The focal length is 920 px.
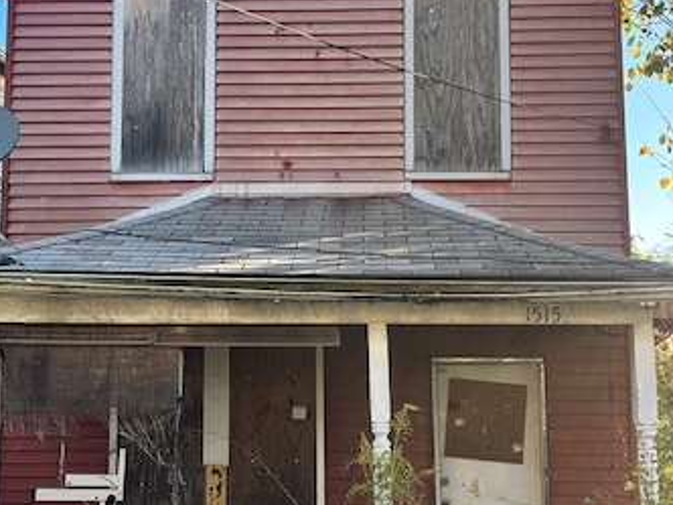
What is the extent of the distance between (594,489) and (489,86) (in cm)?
351

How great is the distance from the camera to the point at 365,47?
26.6ft

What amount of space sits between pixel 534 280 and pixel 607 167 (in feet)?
7.54

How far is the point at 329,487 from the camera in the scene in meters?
7.66

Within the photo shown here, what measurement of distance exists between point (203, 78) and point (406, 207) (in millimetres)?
2152

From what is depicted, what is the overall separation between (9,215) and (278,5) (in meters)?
3.02

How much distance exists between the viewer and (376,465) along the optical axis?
225 inches

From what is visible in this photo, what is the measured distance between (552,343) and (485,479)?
1.26 metres

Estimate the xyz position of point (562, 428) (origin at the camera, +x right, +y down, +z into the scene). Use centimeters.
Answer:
(187, 145, 777)

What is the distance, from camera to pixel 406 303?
6159 millimetres

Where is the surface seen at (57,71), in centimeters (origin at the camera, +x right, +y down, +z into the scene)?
(-248, -161, 809)

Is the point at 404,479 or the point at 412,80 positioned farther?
the point at 412,80

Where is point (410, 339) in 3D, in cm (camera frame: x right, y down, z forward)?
(62, 73, 779)

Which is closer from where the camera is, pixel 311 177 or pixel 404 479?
pixel 404 479

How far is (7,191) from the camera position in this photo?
8.01 meters

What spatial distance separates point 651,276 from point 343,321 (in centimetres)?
205

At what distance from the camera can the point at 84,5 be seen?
8.13 m

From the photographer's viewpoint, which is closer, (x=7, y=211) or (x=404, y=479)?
(x=404, y=479)

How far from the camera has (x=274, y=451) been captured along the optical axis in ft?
25.2

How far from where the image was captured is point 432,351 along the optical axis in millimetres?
7800

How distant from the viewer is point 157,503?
25.4 ft
